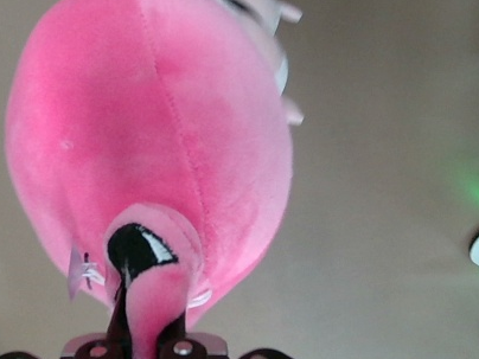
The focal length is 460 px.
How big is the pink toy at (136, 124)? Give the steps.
True span ≈ 12.3 cm
Edges: (62, 0), (234, 286)
Span in the image = sqrt((234 - 62)^2 + (286 - 0)^2) = 334 px
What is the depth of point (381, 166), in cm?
72.8
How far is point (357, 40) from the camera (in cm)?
59.4
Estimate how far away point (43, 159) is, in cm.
16.2
